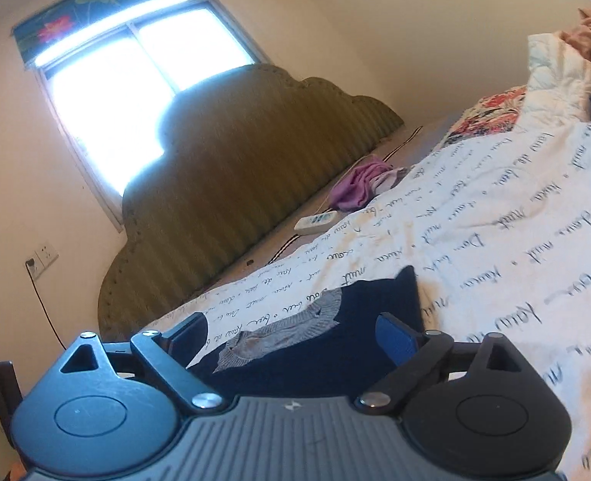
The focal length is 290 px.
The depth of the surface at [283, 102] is 135.7 cm.
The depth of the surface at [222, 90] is 121.7 cm.
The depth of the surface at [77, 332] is 83.1 cm.
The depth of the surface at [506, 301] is 18.4 cm.
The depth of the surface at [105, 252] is 96.1 cm.
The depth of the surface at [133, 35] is 105.5 cm.
